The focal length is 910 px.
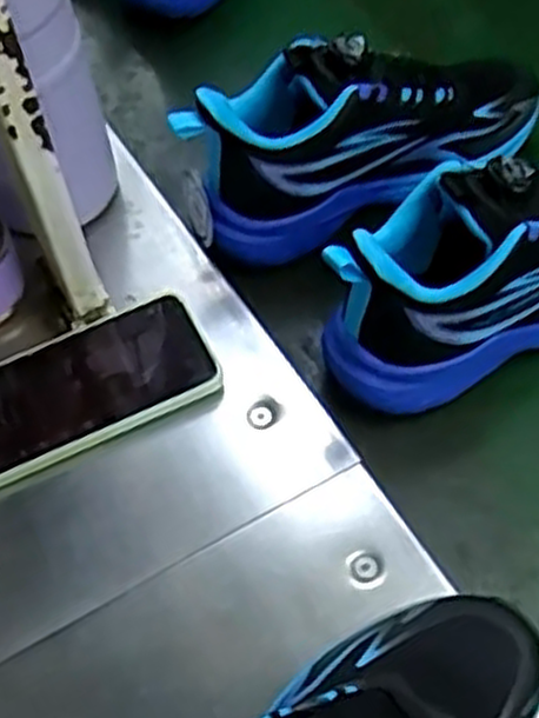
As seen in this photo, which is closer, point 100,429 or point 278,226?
point 100,429

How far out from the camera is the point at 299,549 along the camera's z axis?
0.471 meters

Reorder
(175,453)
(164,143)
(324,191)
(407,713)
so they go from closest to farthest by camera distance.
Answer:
1. (407,713)
2. (175,453)
3. (324,191)
4. (164,143)

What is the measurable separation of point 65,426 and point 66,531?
0.061 meters

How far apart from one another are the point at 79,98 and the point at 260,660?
0.344 m

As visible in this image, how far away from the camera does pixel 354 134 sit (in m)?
0.562

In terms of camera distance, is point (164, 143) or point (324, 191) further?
point (164, 143)

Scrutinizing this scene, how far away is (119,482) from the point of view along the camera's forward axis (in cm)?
50.2

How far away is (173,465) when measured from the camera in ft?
1.658

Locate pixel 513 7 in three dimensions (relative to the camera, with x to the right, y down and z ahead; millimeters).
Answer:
(197, -282, 768)

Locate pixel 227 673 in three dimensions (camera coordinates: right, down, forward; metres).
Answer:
(-0.021, 0.156, 0.438)

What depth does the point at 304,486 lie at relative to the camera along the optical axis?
0.495 m

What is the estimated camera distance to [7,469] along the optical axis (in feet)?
1.640

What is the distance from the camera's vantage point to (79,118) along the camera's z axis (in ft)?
1.848

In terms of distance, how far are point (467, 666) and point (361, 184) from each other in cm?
32.5

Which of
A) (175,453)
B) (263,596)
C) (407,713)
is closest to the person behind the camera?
(407,713)

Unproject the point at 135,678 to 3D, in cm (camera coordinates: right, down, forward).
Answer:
(-6.7, 15.9, 43.8)

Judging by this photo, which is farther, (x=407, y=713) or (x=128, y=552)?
(x=128, y=552)

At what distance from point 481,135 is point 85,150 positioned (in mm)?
257

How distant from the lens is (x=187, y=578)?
1.531 ft

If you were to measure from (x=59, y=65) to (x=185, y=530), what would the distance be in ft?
0.885

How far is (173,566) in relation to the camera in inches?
18.54

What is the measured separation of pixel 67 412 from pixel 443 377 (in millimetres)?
215
